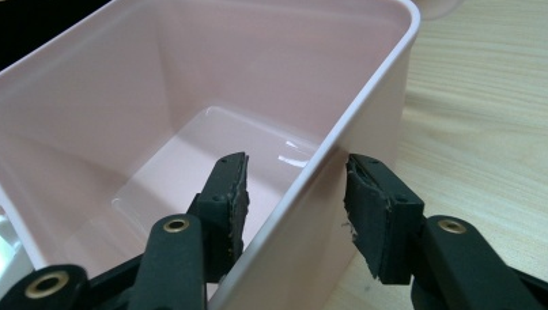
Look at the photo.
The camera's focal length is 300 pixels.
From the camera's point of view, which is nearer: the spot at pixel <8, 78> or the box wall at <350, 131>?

The box wall at <350, 131>.

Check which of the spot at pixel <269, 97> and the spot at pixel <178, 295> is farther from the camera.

The spot at pixel <269, 97>.

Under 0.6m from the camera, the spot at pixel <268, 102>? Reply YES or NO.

YES.

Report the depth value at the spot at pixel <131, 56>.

0.236m.

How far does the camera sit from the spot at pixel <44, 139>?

0.209m.

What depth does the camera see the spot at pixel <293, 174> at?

0.236m.

